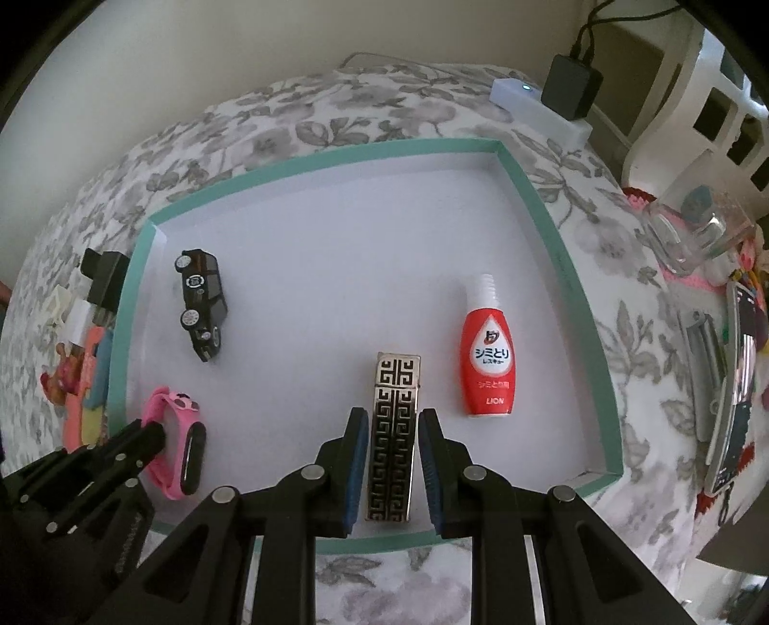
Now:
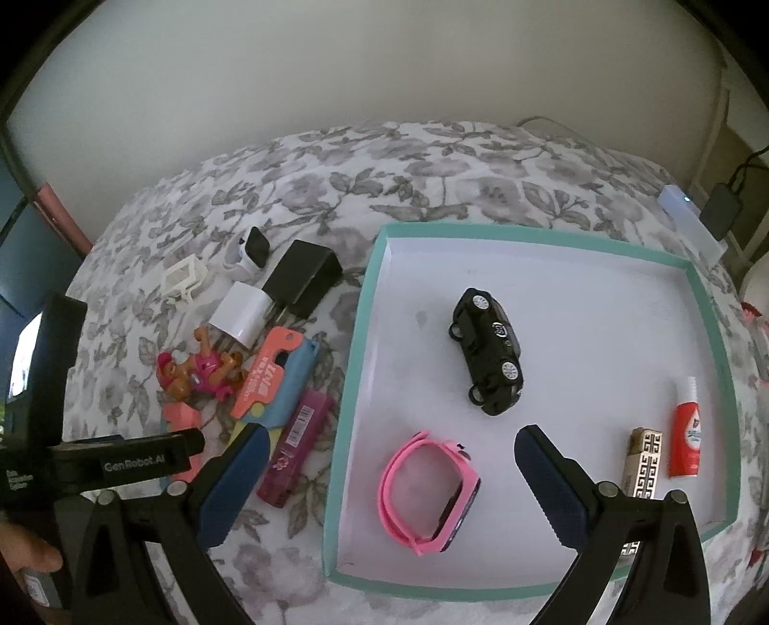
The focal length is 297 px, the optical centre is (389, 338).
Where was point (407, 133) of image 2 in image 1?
[220, 112]
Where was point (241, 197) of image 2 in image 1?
[94, 219]
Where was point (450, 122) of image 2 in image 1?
[262, 88]
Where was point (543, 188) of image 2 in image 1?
[317, 122]
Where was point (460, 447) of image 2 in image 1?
[179, 396]
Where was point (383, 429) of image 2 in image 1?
[151, 390]
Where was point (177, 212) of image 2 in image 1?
[59, 246]
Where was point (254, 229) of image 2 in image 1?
[87, 250]
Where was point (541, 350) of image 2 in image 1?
[264, 286]
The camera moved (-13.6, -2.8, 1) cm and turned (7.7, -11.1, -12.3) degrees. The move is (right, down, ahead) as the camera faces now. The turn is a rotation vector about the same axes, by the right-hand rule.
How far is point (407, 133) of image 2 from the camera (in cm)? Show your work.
Same point in image 1: (220, 112)
Lens distortion: too large to triangulate
Depth by eye ≈ 34.3 cm
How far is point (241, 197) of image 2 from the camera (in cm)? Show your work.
Same point in image 1: (94, 219)
Lens distortion: too large to triangulate
Depth by eye ≈ 33.2 cm
